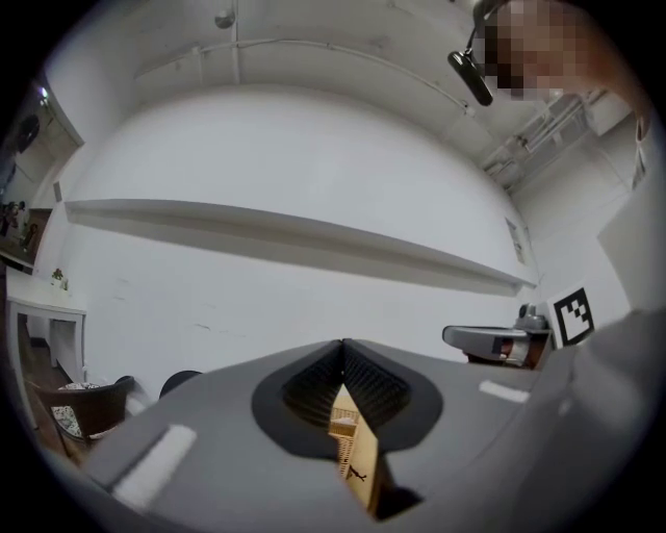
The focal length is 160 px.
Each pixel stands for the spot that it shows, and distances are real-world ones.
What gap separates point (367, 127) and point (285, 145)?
690 mm

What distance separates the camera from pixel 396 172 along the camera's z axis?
2.747 ft

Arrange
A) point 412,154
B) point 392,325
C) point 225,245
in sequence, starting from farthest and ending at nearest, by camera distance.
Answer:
point 412,154, point 392,325, point 225,245

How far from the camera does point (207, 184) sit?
0.529m

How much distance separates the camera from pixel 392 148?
0.924m

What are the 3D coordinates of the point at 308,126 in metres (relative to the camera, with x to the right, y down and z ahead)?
(-0.172, -0.864, 0.786)

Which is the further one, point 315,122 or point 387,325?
point 315,122

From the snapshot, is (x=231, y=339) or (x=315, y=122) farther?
(x=315, y=122)

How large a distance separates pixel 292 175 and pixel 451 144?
2.040m

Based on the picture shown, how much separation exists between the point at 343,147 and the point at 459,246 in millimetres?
897

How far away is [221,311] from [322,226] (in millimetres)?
566

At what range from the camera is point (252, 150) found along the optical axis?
634mm

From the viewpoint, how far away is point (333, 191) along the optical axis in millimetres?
665

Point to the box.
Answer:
(343, 420)

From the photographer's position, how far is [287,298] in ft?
2.125

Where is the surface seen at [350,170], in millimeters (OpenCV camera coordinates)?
(73, -487, 737)

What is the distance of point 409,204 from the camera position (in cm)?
77.1

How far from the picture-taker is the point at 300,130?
0.756 meters
